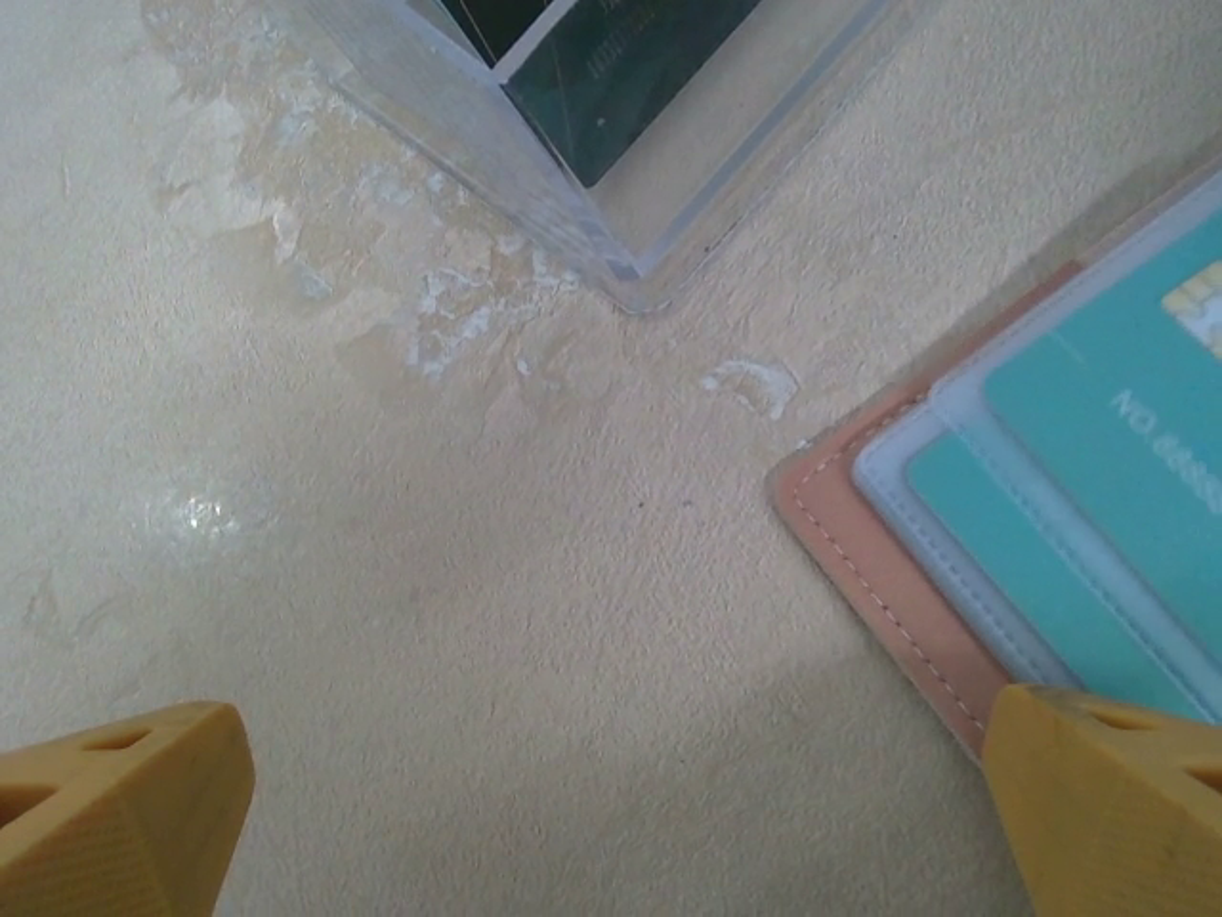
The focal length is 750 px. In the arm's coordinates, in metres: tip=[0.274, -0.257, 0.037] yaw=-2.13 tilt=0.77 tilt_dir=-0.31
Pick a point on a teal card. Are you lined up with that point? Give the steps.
Teal card: pixel (1110, 400)
Where the gripper would land, going straight down: (641, 716)
Offset right in the picture ~ 0.065 m
Offset up in the picture ~ 0.041 m
Picture right, in the arm's axes = (cos(yaw), sin(yaw)) = (cos(-2.13), sin(-2.13)) = (-0.531, -0.848)
Picture up, in the arm's axes = (-sin(yaw), cos(yaw)) = (0.848, -0.531)
Move = offset right * picture right + offset up * picture up = 0.065 * (-0.531, -0.848) + 0.041 * (0.848, -0.531) = (0.000, -0.077) m
New position = tip + move = (0.274, -0.257) + (0.000, -0.077) = (0.274, -0.334) m
Distance to move = sqrt(0.000**2 + (-0.077)**2) = 0.077 m
Lined up (within 0.02 m)? 0.077 >= 0.02, so no
